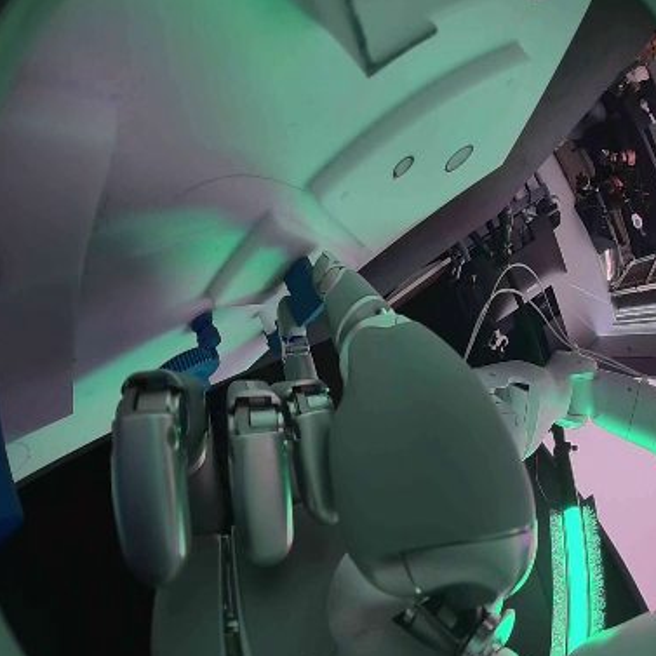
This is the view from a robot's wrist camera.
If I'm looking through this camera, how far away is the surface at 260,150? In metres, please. Roughly 0.067 m.
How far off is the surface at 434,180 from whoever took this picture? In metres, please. I'd estimate 0.135 m.
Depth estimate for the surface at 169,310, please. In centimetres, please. Roughly 10.2 cm from the viewpoint.
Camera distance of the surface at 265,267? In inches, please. I'd say 4.7 in.
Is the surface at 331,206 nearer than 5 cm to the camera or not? No
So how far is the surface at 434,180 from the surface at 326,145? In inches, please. Estimated: 3.6 in.
